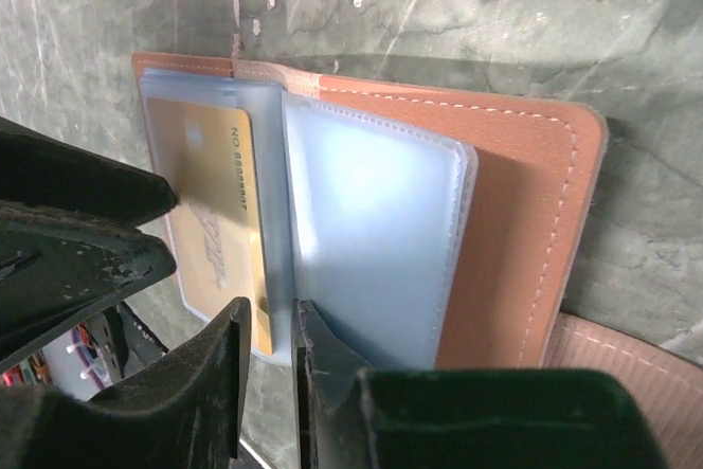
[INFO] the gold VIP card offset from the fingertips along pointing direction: 3.6 cm
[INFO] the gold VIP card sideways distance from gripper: Left by 2.2 cm
